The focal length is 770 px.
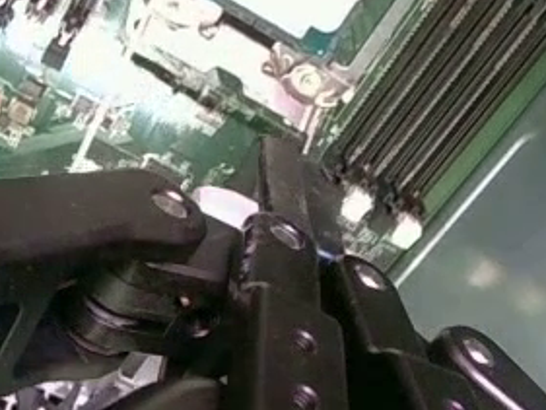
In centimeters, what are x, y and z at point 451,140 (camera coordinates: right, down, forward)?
(5.8, -2.1, 25.6)

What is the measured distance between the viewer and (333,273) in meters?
0.132

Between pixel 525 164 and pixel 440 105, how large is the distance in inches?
1.27

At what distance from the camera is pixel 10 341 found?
9.5 cm

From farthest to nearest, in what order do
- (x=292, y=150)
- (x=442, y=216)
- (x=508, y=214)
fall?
(x=442, y=216)
(x=508, y=214)
(x=292, y=150)

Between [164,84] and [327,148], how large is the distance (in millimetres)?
58

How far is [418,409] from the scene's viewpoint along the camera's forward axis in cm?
9.3

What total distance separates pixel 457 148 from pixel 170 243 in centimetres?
17.0

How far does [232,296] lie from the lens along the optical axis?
0.106 metres

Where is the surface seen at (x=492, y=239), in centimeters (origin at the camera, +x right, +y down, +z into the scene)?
(6.8, 1.1, 24.4)

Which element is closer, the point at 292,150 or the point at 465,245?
the point at 292,150

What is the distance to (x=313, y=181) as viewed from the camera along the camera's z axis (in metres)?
0.156

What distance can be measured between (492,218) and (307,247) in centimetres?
13.8

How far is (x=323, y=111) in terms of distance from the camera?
9.93 inches

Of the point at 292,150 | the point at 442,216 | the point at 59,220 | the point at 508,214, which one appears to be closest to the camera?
the point at 59,220

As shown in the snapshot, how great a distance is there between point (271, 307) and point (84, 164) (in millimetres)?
177

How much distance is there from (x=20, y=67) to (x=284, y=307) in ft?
0.569

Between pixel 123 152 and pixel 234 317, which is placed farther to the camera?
pixel 123 152

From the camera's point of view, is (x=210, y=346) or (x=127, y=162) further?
(x=127, y=162)

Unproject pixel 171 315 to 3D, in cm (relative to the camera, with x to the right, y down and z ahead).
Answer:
(-1.5, 1.6, 11.1)

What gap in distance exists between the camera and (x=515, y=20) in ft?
0.784

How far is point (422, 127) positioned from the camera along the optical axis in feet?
0.838

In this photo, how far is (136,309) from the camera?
0.355ft
